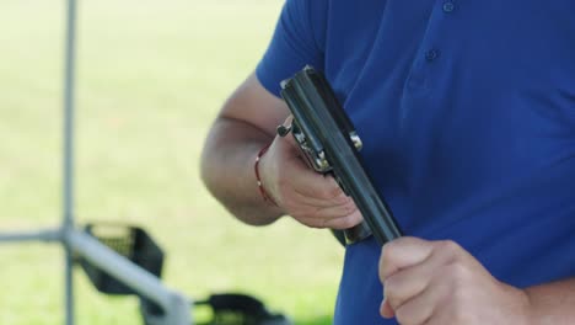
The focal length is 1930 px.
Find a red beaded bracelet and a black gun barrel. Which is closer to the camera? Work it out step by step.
Red beaded bracelet: at (257, 176), depth ≈ 294.4 cm
Black gun barrel: at (337, 147), depth ≈ 243.8 cm
Comparison: 243.8 < 294.4
Closer to the camera: black gun barrel
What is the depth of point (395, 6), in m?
2.714
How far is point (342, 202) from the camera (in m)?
2.668
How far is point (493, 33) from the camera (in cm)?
258.7
